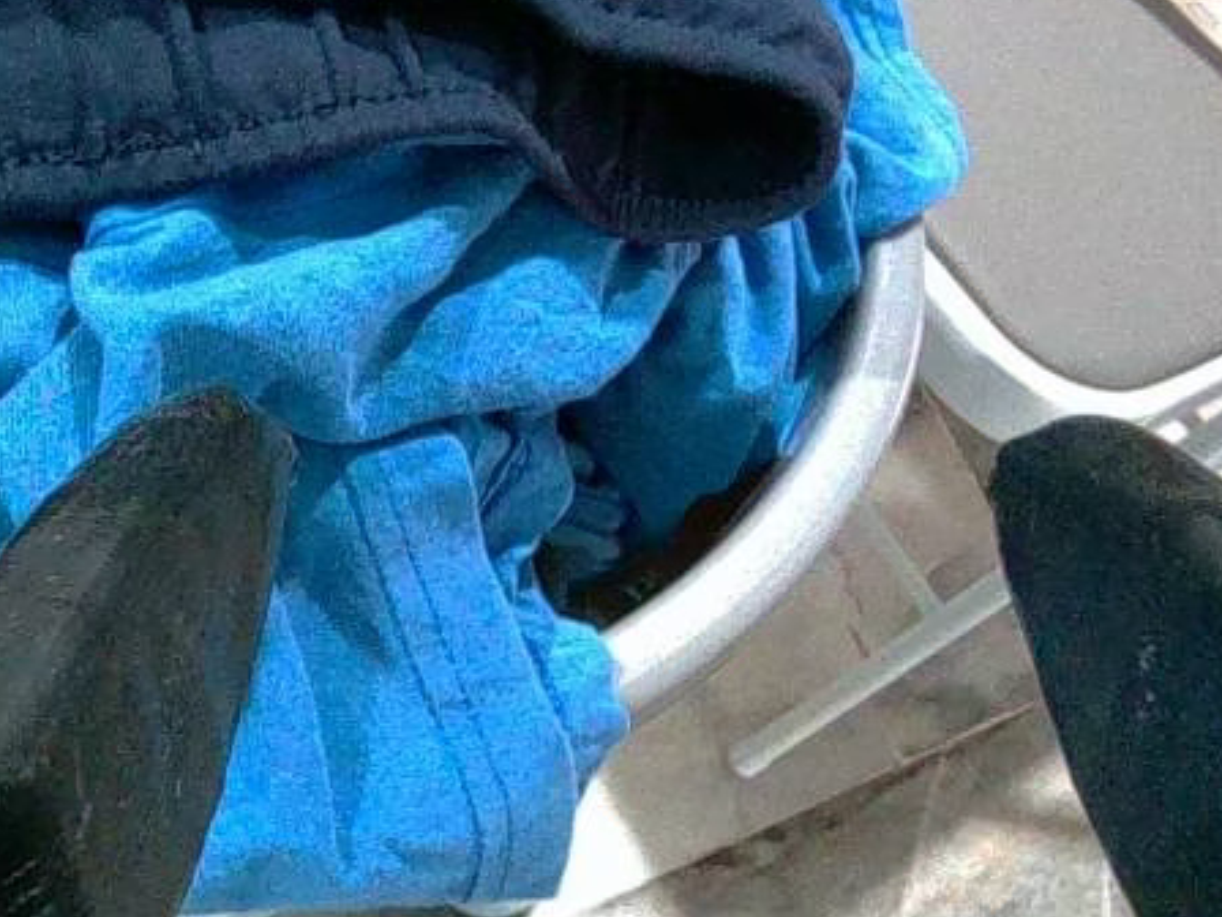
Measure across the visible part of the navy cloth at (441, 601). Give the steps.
Physical span ≈ 11.5 cm
Edges: (283, 178), (550, 891)
Span in the image = √((550 − 283)² + (891 − 178)²) = 761 px
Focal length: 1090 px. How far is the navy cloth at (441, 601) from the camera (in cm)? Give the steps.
Distance = focal length × physical span ÷ span in the image = 1090 × 11.5 ÷ 761 = 16.5 cm
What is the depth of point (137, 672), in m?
0.069
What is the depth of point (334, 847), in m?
0.151
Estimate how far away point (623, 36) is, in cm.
15.7
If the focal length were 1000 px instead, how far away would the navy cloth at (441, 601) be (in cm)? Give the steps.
Distance = focal length × physical span ÷ span in the image = 1000 × 11.5 ÷ 761 = 15.1 cm
